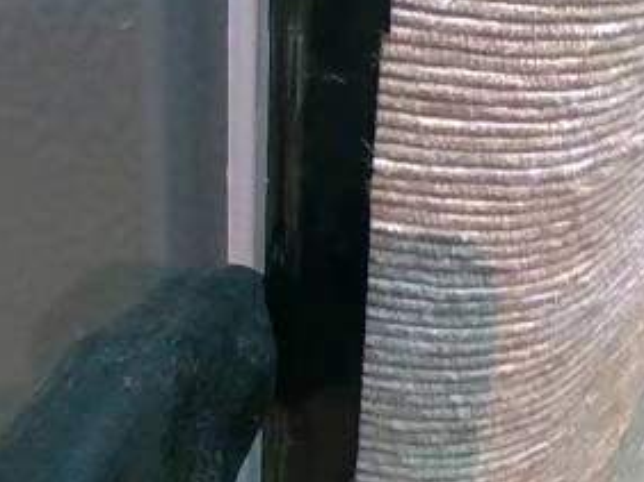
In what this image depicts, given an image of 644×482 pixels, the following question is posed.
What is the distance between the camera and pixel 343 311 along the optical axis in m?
0.10

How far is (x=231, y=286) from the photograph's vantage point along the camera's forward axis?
0.10 m

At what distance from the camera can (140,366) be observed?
7.6 centimetres

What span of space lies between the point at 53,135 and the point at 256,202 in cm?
2.5

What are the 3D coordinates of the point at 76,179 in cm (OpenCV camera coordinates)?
(-2.6, -0.7, 10.8)

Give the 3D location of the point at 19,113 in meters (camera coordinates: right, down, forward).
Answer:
(-0.031, -0.013, 0.104)

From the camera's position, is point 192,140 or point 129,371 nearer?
point 129,371

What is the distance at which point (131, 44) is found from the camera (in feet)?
0.33

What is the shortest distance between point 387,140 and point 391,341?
23 millimetres

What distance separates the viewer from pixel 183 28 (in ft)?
0.32

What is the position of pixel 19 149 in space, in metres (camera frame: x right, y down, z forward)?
(-0.032, -0.010, 0.106)

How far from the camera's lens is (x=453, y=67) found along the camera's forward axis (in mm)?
92

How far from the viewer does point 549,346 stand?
0.11 meters

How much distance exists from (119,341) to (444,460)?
4.7 cm

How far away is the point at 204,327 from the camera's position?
0.09 meters

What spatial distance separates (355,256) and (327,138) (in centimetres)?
1.4

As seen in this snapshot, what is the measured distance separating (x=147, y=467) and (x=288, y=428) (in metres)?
0.04

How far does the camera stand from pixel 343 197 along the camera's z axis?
9.4 cm

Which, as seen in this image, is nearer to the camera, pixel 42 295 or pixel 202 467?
pixel 202 467

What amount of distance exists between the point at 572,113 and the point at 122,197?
0.167ft
